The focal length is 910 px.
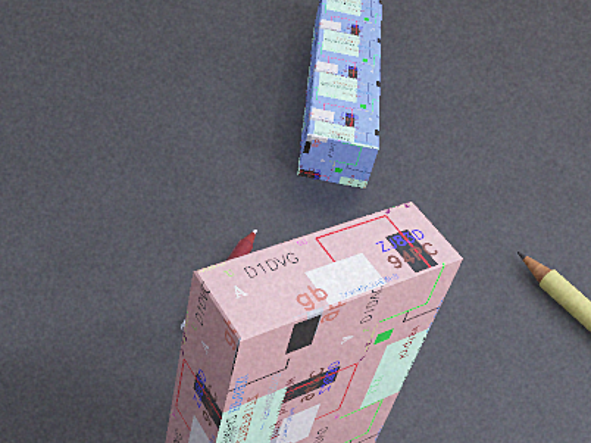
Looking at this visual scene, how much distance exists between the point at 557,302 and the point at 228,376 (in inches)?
13.45

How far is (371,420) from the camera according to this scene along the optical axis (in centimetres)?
42.2

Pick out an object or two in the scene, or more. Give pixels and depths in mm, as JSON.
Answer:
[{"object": "box", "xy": [293, 373], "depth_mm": 343}]

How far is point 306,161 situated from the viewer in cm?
63.4

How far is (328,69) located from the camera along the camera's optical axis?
0.675 metres

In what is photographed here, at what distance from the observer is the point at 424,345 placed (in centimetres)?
55.5

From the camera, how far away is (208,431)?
13.89 inches

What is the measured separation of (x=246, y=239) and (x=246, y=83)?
0.585 feet

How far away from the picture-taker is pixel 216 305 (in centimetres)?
31.3

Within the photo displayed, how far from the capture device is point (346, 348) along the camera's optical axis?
35.3 cm

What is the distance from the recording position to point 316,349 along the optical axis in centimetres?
34.0

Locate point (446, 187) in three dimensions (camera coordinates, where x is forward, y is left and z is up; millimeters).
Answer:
(666, -110, 25)

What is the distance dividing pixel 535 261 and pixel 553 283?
0.021 meters

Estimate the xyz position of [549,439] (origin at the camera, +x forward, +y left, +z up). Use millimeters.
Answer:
(523, -146, -126)
